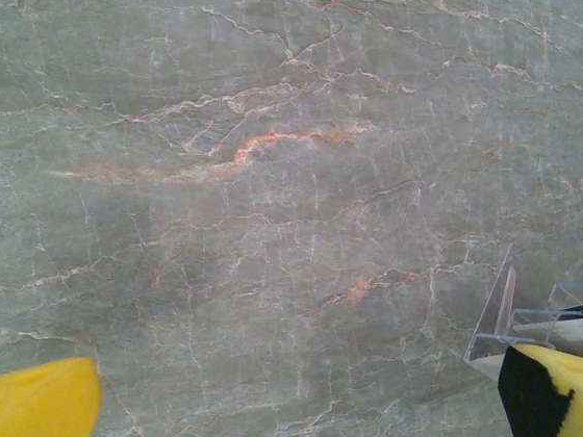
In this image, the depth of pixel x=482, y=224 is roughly thirty-one centimetres.
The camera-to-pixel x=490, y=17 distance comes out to thirty-one centimetres.
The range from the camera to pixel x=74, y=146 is twenty centimetres.
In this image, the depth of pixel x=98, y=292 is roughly twenty-one centimetres.
